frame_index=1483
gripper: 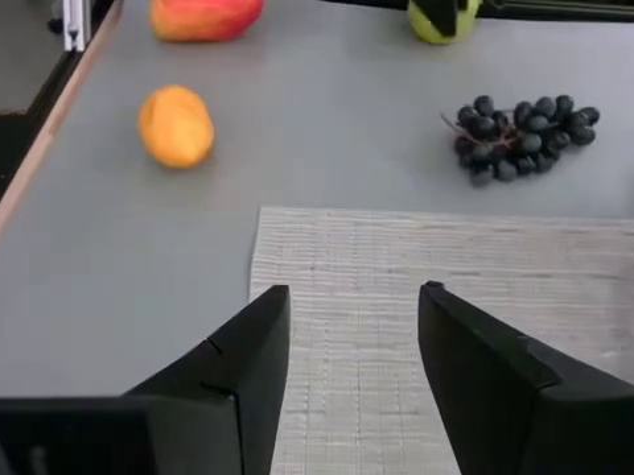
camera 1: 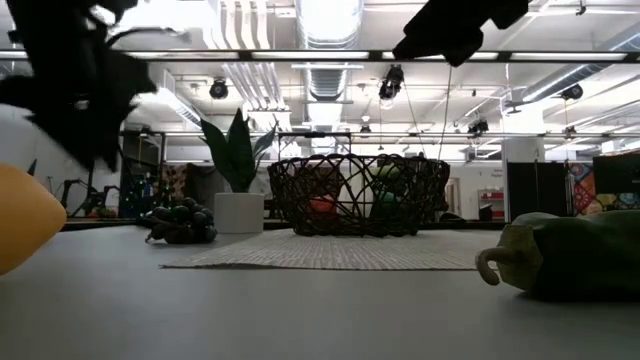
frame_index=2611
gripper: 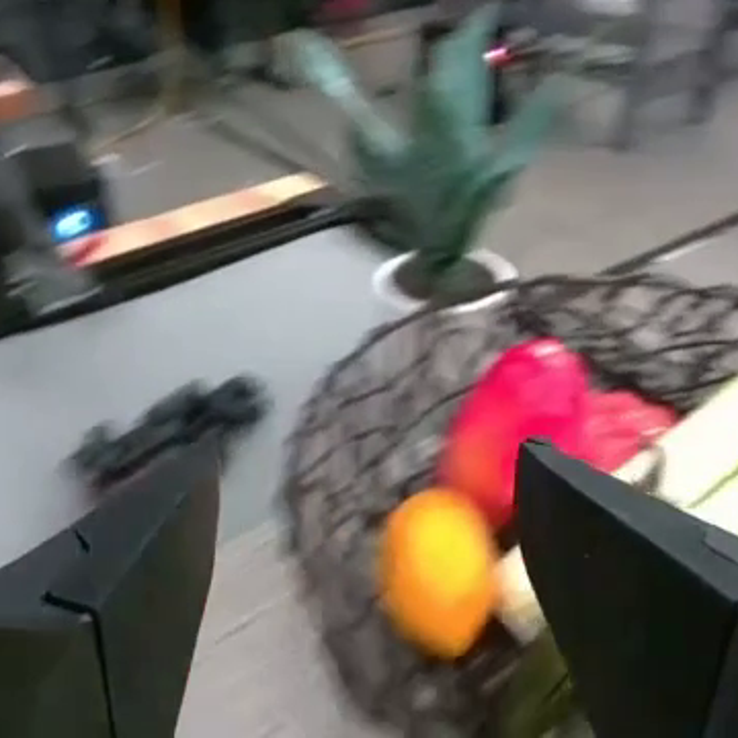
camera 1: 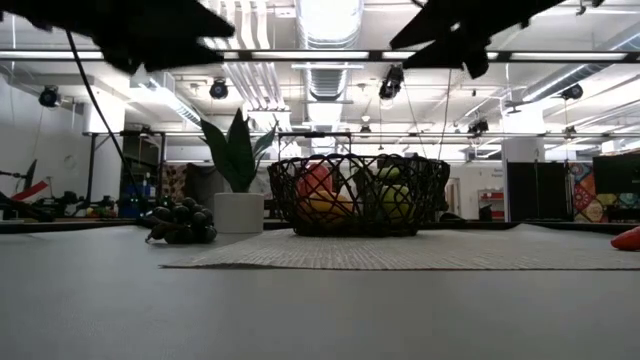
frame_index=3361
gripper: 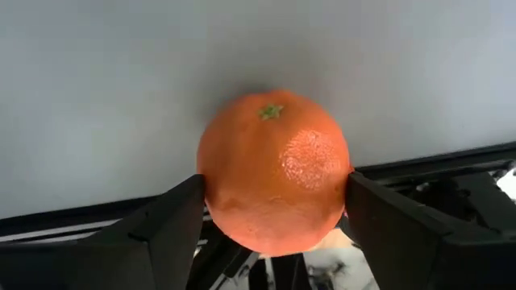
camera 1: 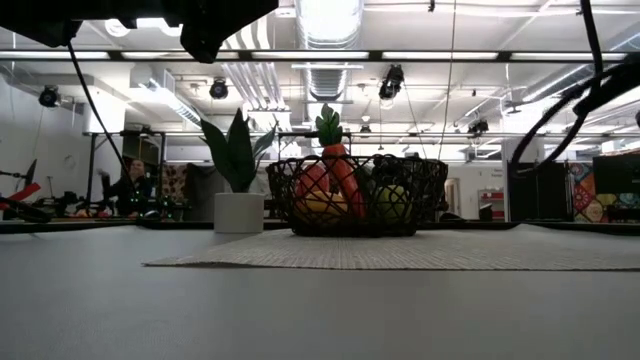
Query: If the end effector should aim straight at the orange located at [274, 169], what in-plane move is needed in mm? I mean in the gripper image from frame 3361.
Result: left: 4 millimetres / up: 16 millimetres
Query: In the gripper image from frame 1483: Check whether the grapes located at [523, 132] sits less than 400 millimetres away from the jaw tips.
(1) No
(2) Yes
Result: (2)
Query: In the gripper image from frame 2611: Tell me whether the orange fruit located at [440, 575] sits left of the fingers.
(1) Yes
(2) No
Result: (2)
